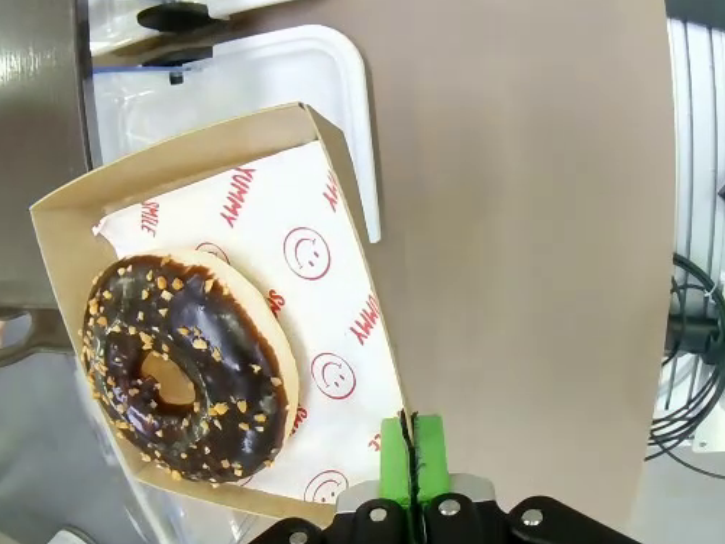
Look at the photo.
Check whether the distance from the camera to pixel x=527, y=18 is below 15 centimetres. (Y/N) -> N
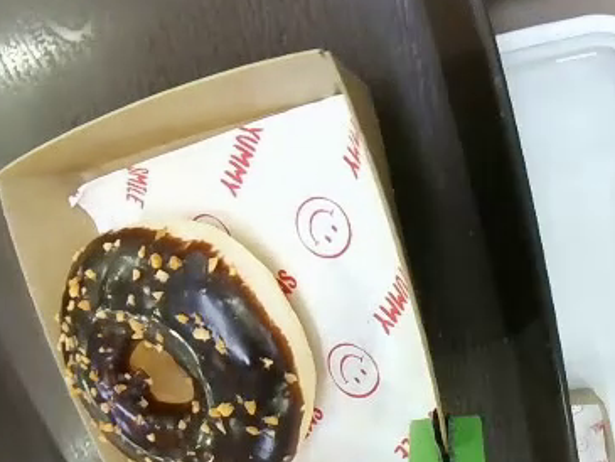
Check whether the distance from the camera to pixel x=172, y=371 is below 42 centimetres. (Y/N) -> Y
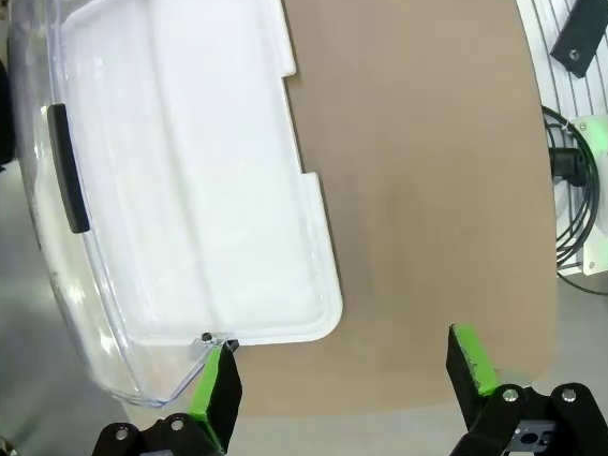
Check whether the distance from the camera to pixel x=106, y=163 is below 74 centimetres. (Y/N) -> Y
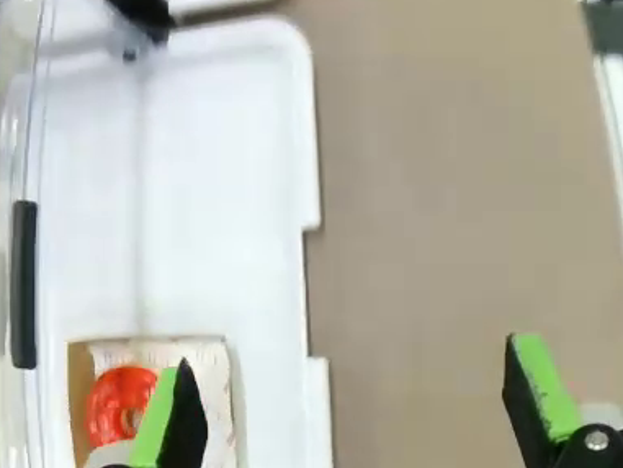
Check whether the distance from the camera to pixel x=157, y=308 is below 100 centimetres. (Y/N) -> Y
